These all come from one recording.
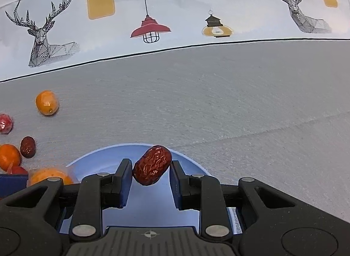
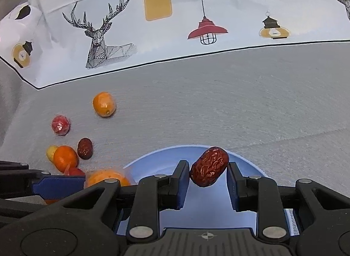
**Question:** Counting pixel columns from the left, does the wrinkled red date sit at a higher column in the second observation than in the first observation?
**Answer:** yes

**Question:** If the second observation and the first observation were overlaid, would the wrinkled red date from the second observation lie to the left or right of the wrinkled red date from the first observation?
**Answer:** right

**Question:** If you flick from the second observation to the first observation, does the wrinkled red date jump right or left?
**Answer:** left

